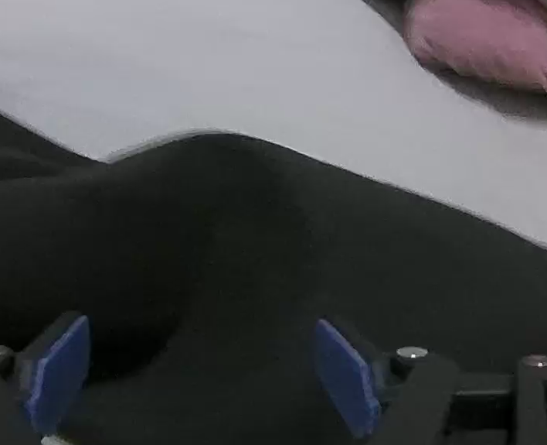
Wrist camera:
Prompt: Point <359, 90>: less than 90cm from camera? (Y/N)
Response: Y.

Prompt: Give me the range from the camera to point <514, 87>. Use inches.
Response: 19.3

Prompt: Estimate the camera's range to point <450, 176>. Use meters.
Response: 0.391

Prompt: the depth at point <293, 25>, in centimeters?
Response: 47.4

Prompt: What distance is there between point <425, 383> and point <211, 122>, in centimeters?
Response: 30.5

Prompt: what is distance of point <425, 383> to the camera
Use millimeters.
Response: 87

